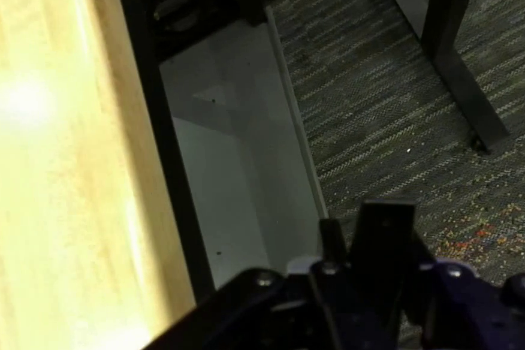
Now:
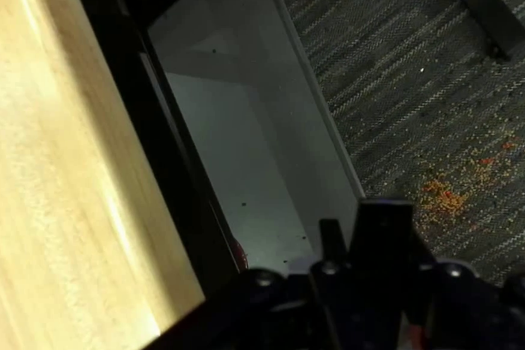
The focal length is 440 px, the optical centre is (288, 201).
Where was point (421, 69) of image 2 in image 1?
[408, 149]
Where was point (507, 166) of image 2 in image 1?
[480, 252]
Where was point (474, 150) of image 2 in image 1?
[450, 233]
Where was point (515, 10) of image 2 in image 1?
[498, 110]
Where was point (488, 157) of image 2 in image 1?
[462, 242]
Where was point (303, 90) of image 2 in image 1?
[294, 151]
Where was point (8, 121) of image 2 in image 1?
[45, 148]
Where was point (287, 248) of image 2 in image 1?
hidden
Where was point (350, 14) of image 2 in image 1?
[348, 89]
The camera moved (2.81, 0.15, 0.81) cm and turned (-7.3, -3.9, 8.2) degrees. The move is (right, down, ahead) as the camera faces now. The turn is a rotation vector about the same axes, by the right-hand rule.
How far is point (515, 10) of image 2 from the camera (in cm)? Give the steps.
Match in image 1: (498, 110)
Lens distortion: small
With the camera's turn undone = (498, 110) rotated by (7.3, 3.9, -8.2) degrees = (525, 11)
Shift in x = 525 - 515 = 10 px
Pixels from centre = 525 - 288 = 237 px
Depth = (focal length · move right - pixels from centre · move ahead) / shift = (440 · 2.81 - 237 · 0.81) / 10 = (1236.4 - 191.97) / 10 = 1044.43 / 10 = 104.4 cm
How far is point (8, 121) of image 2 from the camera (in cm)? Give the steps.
Match in image 1: (45, 148)
Lens distortion: small
With the camera's turn undone = (45, 148) rotated by (7.3, 3.9, -8.2) degrees = (70, 126)
Shift in x = 70 - 8 = 62 px
Pixels from centre = 70 - 288 = -218 px
Depth = (focal length · move right - pixels from centre · move ahead) / shift = (440 · 2.81 - (-218) · 0.81) / 62 = (1236.4 - (-176.58)) / 62 = 1412.98 / 62 = 22.8 cm
